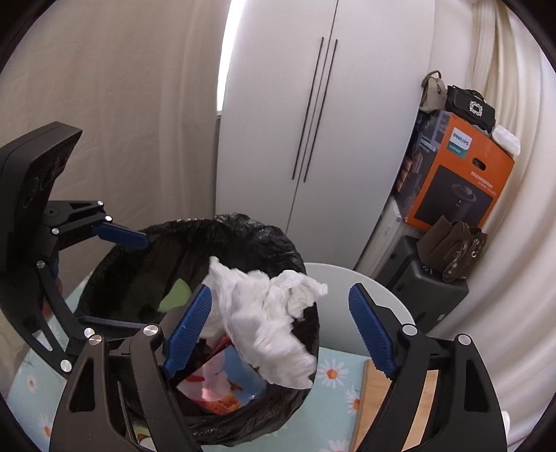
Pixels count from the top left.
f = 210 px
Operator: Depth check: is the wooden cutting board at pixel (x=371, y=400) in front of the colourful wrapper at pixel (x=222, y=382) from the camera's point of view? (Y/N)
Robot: N
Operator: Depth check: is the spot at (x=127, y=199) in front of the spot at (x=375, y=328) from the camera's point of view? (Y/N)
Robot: N
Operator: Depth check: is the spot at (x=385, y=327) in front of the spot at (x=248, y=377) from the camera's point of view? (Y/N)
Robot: Y
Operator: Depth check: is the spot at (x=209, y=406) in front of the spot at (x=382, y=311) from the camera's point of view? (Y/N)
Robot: N
